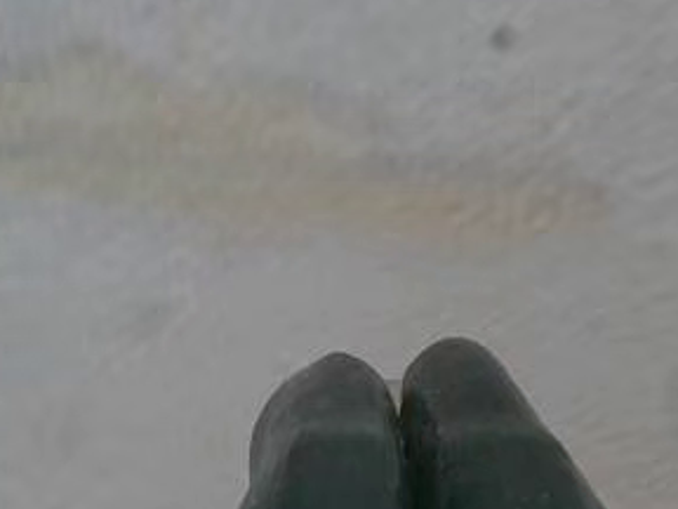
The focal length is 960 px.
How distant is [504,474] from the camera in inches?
2.70

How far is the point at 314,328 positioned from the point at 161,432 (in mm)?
51

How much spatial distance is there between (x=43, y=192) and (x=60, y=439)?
0.067 meters

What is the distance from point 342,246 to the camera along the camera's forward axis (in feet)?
0.672

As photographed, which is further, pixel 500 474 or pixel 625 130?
pixel 625 130

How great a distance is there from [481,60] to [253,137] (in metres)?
0.049

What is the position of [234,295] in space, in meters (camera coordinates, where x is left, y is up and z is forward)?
(0.024, -0.009, 0.214)

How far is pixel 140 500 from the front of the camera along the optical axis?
9.52 inches

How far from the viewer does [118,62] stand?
19.7cm

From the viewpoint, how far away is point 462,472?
70mm

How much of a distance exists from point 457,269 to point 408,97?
0.038m

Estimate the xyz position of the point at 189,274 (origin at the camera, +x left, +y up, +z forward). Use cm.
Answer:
(3.4, -0.5, 21.4)

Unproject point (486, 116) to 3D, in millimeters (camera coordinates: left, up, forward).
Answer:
(-28, 26, 188)

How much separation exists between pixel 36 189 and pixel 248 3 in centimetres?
6.6

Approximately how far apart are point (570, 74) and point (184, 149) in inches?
3.14

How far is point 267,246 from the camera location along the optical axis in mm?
208

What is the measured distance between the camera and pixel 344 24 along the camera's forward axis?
186 mm

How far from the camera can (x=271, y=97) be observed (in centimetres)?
19.4

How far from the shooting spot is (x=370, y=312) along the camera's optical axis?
0.209 meters
